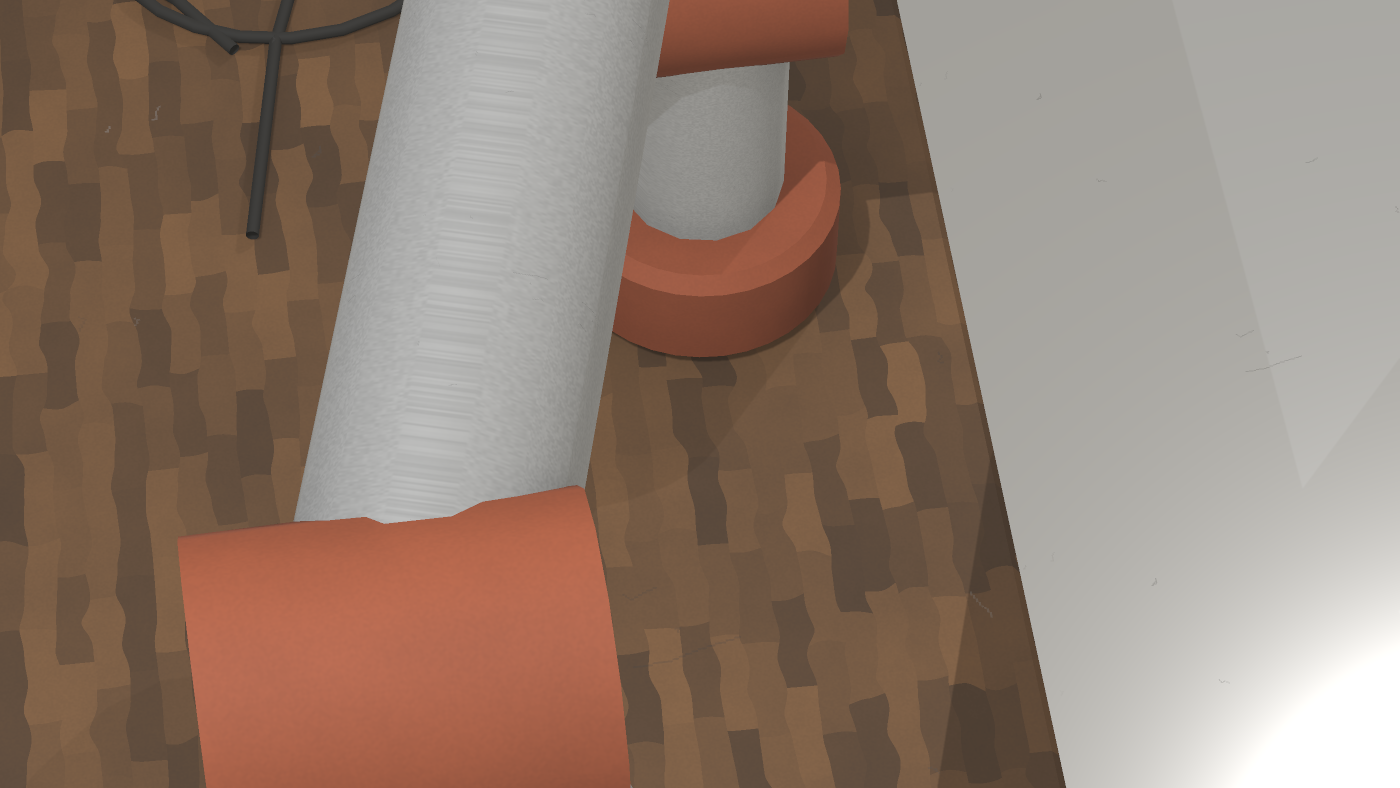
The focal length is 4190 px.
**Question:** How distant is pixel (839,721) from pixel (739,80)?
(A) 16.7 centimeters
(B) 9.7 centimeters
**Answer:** A

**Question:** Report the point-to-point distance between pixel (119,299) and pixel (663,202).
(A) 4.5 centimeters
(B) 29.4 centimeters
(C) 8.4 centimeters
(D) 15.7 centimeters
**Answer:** D

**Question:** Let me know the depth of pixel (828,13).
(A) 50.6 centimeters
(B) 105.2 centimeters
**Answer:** B

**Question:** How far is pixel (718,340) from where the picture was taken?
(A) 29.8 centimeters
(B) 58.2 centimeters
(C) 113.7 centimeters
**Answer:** C

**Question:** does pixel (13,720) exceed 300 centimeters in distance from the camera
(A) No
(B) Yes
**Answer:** A

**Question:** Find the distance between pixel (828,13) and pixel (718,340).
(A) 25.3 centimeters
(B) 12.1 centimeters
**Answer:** B

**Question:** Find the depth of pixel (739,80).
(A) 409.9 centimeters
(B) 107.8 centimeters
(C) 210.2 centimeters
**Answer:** B

